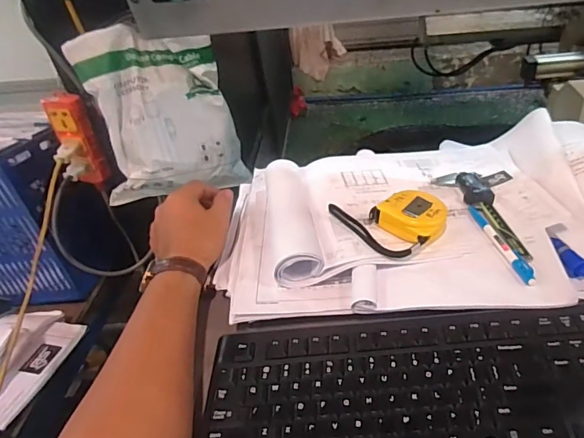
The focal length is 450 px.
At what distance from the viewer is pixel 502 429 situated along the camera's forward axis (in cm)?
31.0

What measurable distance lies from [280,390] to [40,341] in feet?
2.29

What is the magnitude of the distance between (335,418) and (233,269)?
0.693 ft

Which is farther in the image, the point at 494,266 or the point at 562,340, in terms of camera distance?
the point at 494,266

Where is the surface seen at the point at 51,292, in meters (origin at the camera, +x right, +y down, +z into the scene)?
(-0.470, 0.153, 0.968)

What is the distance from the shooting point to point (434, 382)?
0.35 metres

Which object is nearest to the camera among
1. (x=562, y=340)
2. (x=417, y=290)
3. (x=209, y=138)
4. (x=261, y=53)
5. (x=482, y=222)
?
(x=562, y=340)

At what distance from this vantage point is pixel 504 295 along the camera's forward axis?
402 mm

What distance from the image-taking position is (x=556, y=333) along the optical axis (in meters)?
0.36

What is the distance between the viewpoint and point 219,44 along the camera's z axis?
7.709 feet

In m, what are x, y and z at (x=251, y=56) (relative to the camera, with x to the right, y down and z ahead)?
(-0.188, -0.840, 2.493)

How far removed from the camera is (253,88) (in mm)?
2522

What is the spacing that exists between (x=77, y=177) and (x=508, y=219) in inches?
29.86

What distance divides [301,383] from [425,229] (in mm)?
205

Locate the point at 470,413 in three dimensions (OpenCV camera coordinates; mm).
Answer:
(142, 155, 325)

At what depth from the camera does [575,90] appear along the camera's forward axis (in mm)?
1370

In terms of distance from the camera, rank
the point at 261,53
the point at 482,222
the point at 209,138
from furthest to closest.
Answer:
the point at 261,53, the point at 209,138, the point at 482,222

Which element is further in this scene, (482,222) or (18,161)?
(18,161)

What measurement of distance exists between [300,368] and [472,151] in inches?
16.64

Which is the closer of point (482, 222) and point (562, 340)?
point (562, 340)

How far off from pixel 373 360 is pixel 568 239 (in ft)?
0.90

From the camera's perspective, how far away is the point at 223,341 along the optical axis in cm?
44.6

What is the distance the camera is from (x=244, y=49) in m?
2.45
